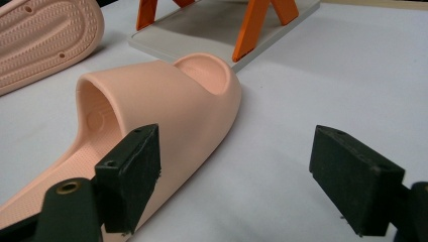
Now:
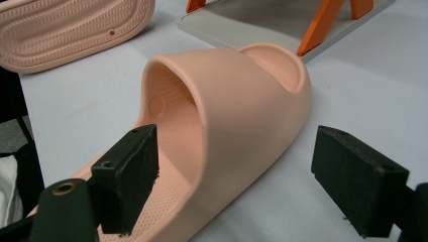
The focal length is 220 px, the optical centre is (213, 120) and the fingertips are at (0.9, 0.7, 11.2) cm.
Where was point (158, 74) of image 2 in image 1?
[92, 91]
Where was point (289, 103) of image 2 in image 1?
[213, 104]
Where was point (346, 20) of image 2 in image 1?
[277, 26]
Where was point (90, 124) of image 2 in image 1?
[38, 147]
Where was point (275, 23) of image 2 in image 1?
[216, 34]
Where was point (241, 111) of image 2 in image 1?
[162, 117]
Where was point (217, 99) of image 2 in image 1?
[137, 108]
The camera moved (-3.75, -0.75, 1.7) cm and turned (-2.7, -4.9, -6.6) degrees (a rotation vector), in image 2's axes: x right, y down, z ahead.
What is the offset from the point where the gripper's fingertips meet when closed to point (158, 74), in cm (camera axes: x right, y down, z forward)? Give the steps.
Same point in image 1: (92, 91)
Lens distortion: small
With the camera's turn undone = (92, 91) rotated by (2.7, 4.9, 6.6) degrees = (119, 70)
Disparity in x = 119 - 158 = -39 px
Pixels from centre = 119 - 213 = -94 px
Depth = (focal length * move right - pixels from centre * move ahead) / disparity = (220 * (-3.75) - (-94) * 1.7) / (-39) = (-825 - (-159.8)) / (-39) = -665.2 / (-39) = 17.1 cm
Right of the camera = (x - centre x) * depth / focal length = (158 - 213) * 17.1 / 220 = -4.3 cm
Down from the camera = (y - centre y) * depth / focal length = (74 - 120) * 17.1 / 220 = -3.6 cm
Offset = (right, down, depth) - fingertips = (-4.3, -3.6, 17.1) - (0.9, 0.7, 11.2) = (-5.2, -4.3, 5.9) cm
If I closed now, would that point be between the fingertips? no
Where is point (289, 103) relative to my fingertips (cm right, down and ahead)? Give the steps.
Same point in image 1: (213, 104)
Lens distortion: small
With the camera's turn undone = (213, 104) rotated by (2.7, 4.9, 6.6) degrees = (234, 95)
Disparity in x = 234 - 289 = -55 px
Pixels from centre = 234 - 213 = 21 px
Depth = (focal length * move right - pixels from centre * move ahead) / disparity = (220 * (-3.75) - 21 * 1.7) / (-55) = (-825 - 35.7) / (-55) = -860.7 / (-55) = 15.6 cm
Right of the camera = (x - centre x) * depth / focal length = (289 - 213) * 15.6 / 220 = 5.4 cm
Down from the camera = (y - centre y) * depth / focal length = (103 - 120) * 15.6 / 220 = -1.2 cm
Offset = (right, down, depth) - fingertips = (5.4, -1.2, 15.6) - (0.9, 0.7, 11.2) = (4.5, -1.9, 4.4) cm
If I closed now, would that point be between the fingertips? no
